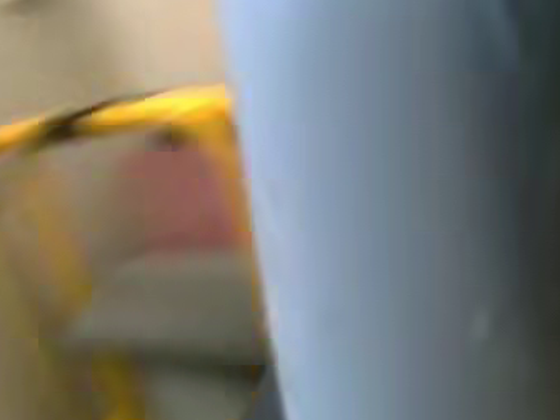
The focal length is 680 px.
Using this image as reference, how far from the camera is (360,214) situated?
6.6 cm

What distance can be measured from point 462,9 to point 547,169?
16 mm

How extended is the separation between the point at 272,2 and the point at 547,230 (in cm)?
3.3

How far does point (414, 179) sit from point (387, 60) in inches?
0.44

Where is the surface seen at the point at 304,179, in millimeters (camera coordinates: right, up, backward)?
(3, 3, -69)

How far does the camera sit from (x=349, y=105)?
0.063 meters

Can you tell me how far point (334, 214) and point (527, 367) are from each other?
0.025 metres

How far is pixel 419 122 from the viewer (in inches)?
2.38

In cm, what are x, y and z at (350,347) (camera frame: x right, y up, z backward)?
(0.8, -1.5, -7.2)

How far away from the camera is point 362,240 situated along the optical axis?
6.7 cm

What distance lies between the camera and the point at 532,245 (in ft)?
0.202

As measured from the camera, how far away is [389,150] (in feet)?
0.205

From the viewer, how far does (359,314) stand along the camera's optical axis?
0.070 meters

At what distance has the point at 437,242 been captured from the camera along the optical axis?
6.4 centimetres

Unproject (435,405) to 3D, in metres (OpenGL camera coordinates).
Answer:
(0.016, -0.020, -0.069)

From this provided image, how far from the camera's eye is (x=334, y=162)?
6.6cm
